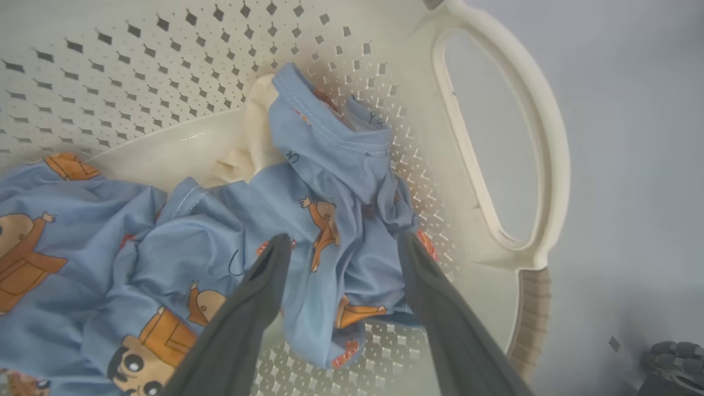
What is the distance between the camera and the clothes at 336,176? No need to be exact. approximately 12 cm
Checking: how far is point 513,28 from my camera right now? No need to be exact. approximately 30 cm
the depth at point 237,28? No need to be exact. approximately 11 cm
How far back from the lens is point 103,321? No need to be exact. approximately 12 cm
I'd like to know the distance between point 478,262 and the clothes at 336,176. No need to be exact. approximately 8 cm
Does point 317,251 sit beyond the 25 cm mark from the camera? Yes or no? no
